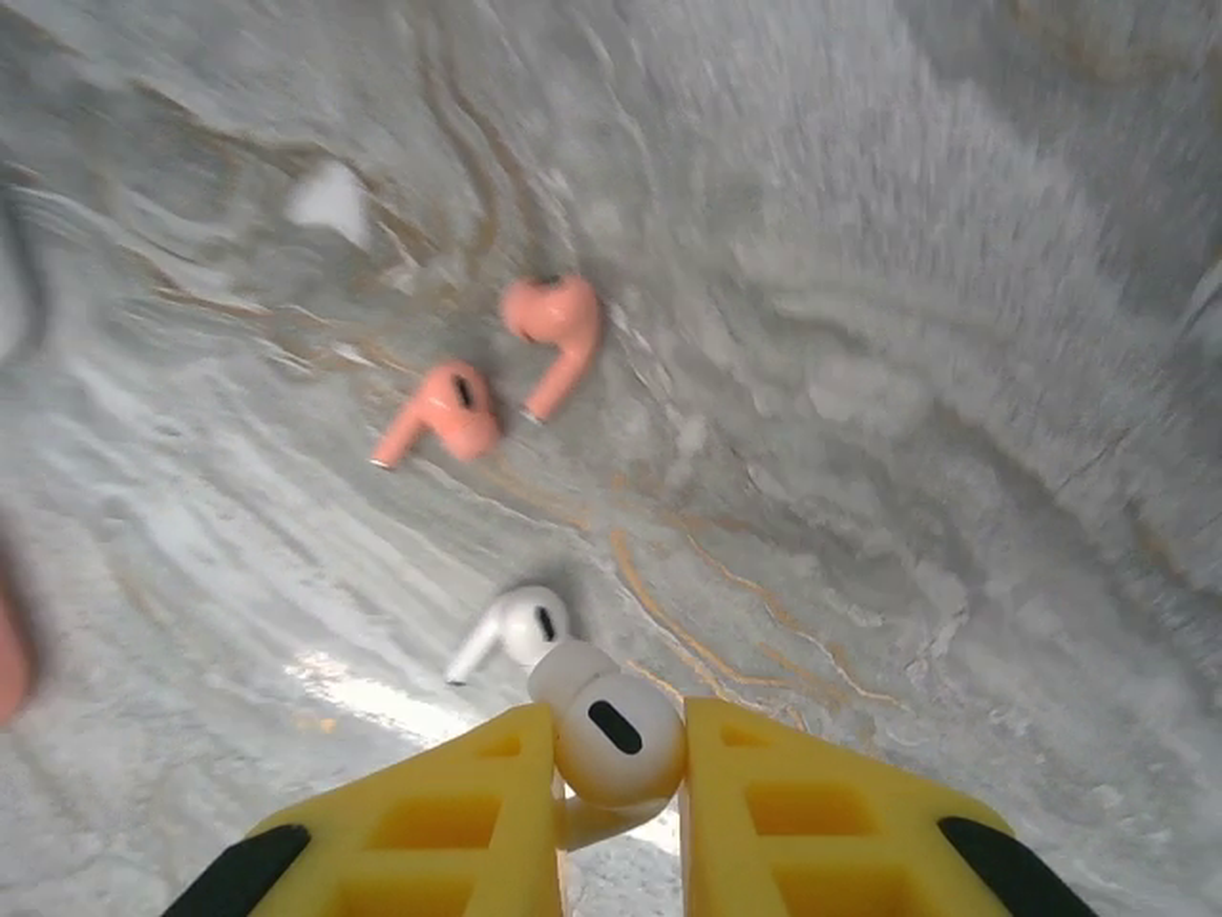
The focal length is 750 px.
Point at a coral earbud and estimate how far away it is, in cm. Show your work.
Position in the image: (554, 310)
Edges: (543, 280), (570, 393)
Apparent size = √((570 − 543)² + (393 − 280)²) = 116 px
Physical size ≈ 2.5 cm
Depth = focal length × physical size / apparent size = 750 × 2.5 / 116 = 16.2 cm
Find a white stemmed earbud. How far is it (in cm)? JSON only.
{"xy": [621, 740], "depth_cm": 8.4}
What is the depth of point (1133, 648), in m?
0.146
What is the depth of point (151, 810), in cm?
19.2
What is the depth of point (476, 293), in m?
0.174
